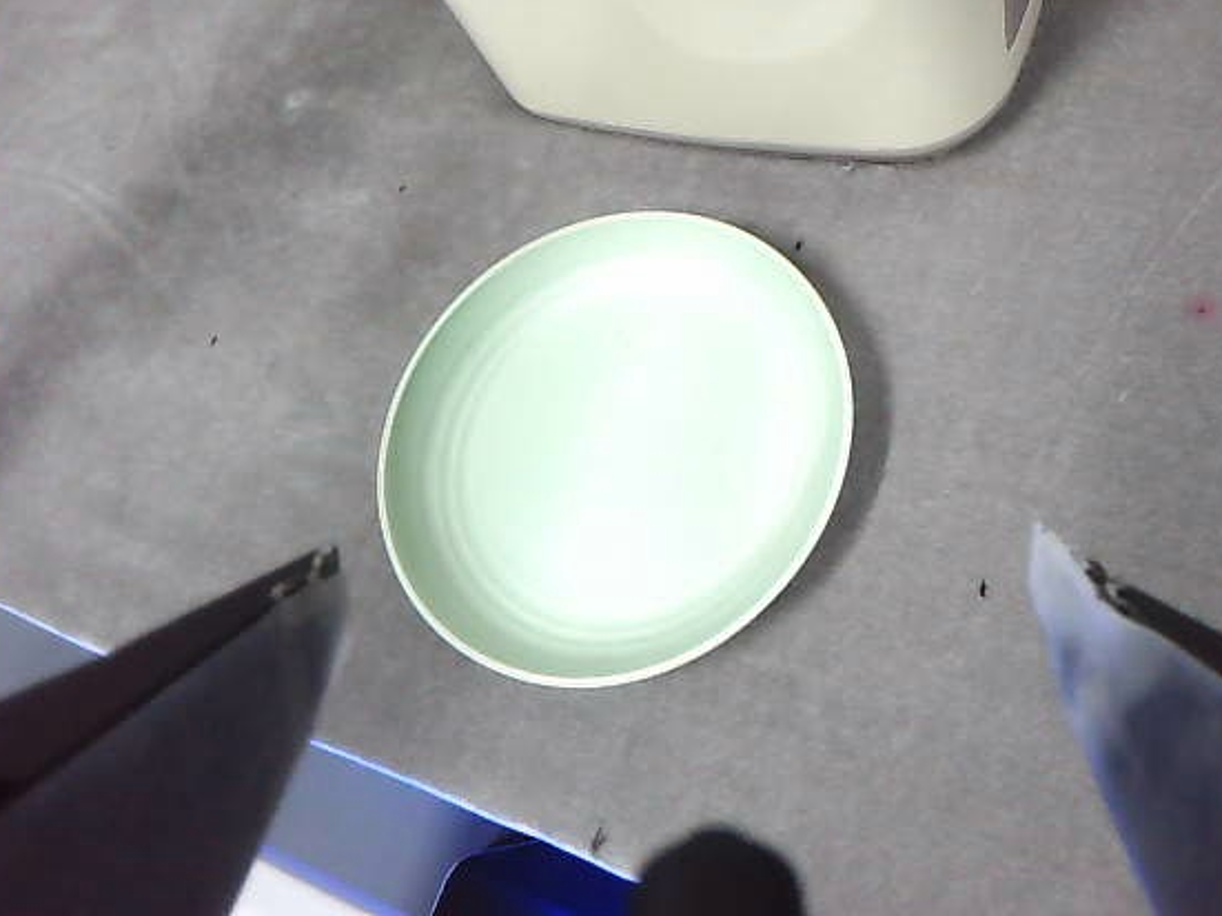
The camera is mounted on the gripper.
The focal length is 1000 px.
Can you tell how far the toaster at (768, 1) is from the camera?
The toaster at (768, 1) is at a depth of 13.7in.
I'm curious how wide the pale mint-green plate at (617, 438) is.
Width-wise, the pale mint-green plate at (617, 438) comes in at 7.8in.
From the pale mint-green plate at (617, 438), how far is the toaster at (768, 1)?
In the real scene, the pale mint-green plate at (617, 438) and the toaster at (768, 1) are separated by 7.1in, point to point.
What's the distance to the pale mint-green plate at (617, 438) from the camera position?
The picture puts the pale mint-green plate at (617, 438) at a depth of 16.4in.
